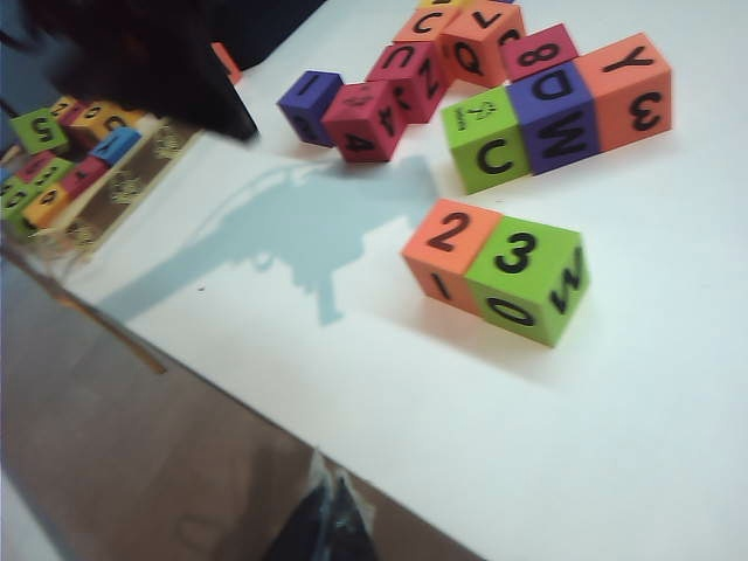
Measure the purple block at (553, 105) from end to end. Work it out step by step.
True size ≈ 6.8 cm
Opposite edges: (543, 72), (571, 162)
Size in pixels = √((571 − 543)² + (162 − 72)²) = 94 px
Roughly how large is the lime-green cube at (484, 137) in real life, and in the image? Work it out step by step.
True size ≈ 6.8 cm
Opposite edges: (471, 97), (500, 182)
Size in pixels = √((500 − 471)² + (182 − 97)²) = 90 px
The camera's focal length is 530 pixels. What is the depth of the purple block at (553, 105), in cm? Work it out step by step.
Depth = focal length × true size ÷ size in pixels = 530 × 6.8 ÷ 94 = 38.3 cm
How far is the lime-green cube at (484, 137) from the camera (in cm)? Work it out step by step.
Depth = focal length × true size ÷ size in pixels = 530 × 6.8 ÷ 90 = 40.0 cm
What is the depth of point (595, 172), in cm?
38.2
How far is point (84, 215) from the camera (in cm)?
58.0
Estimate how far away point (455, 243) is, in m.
0.328
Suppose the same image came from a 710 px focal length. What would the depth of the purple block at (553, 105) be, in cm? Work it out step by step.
Depth = focal length × true size ÷ size in pixels = 710 × 6.8 ÷ 94 = 51.4 cm
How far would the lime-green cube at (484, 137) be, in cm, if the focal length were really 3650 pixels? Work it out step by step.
Depth = focal length × true size ÷ size in pixels = 3650 × 6.8 ÷ 90 = 275.8 cm
